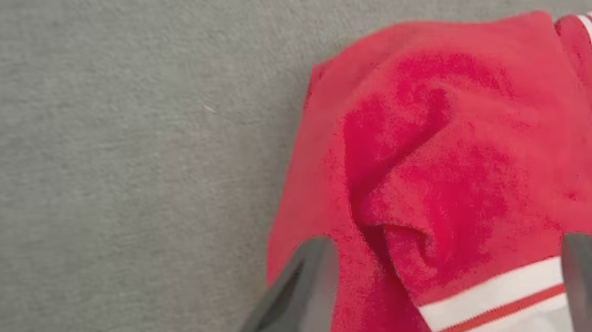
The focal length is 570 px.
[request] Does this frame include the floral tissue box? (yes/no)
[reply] No.
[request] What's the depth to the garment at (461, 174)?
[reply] About 18.4 cm.
